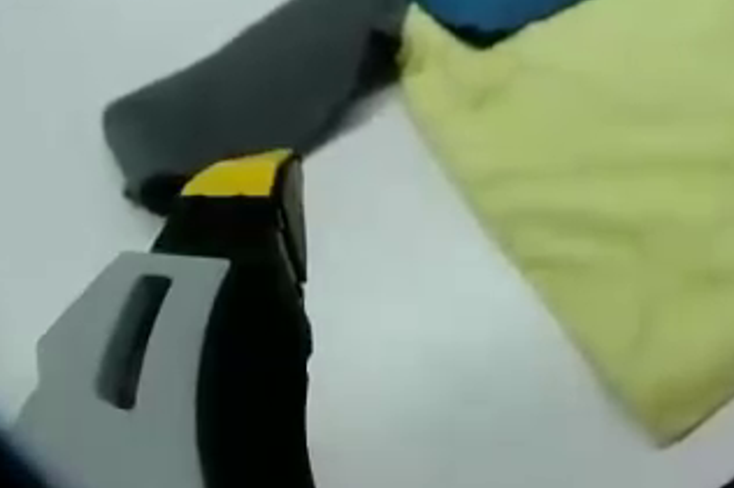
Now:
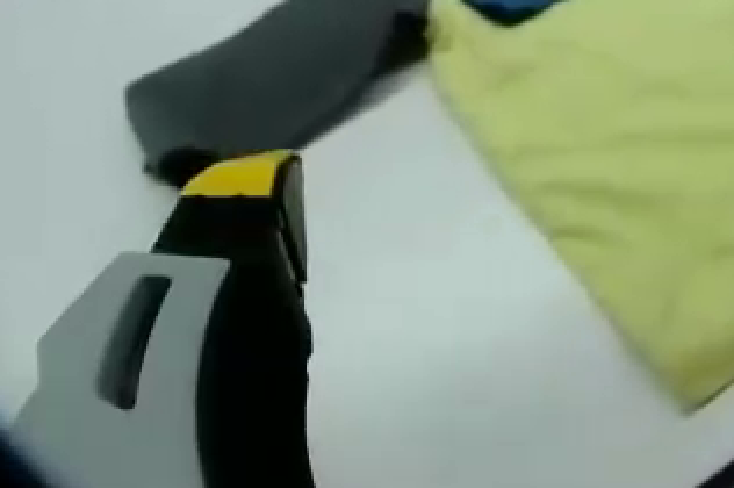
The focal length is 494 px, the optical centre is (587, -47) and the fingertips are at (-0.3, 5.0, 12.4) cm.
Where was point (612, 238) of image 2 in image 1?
[588, 267]
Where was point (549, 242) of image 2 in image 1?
[521, 273]
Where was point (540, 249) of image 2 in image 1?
[512, 280]
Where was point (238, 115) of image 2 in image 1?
[216, 137]
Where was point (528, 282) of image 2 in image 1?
[500, 313]
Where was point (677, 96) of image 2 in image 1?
[655, 119]
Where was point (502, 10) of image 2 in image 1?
[476, 31]
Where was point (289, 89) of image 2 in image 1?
[267, 111]
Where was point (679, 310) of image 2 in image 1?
[655, 336]
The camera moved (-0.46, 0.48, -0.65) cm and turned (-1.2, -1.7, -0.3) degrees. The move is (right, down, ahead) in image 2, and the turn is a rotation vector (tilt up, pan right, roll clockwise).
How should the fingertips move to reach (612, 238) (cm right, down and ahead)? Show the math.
In image 1: (588, 267)
Lens distortion: too large to triangulate
Estimated depth ≈ 18.2 cm
Right of the camera ≈ 1.0 cm
Down from the camera ≈ 11.9 cm
Offset = (right, down, depth) − fingertips = (1.0, 11.9, 18.2) − (-0.3, 5.0, 12.4) = (1.3, 6.9, 5.8) cm
Would the fingertips close on that exact spot? no
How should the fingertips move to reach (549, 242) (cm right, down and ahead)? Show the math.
In image 1: (521, 273)
Lens distortion: too large to triangulate
Estimated depth ≈ 18.1 cm
Right of the camera ≈ -1.6 cm
Down from the camera ≈ 12.1 cm
Offset = (right, down, depth) − fingertips = (-1.6, 12.1, 18.1) − (-0.3, 5.0, 12.4) = (-1.3, 7.1, 5.7) cm
Would the fingertips close on that exact spot? no
